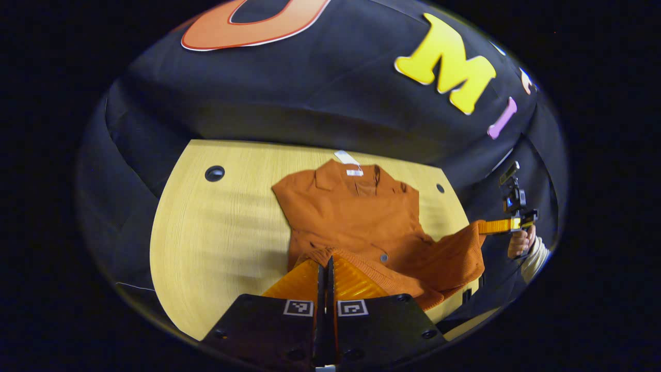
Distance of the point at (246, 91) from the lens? 22.8 cm.
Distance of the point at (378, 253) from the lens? 35.4 cm.
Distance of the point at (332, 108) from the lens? 31.4 cm.
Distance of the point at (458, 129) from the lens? 36.7 cm.
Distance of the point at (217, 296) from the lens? 21.2 cm.
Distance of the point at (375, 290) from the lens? 8.1 cm.
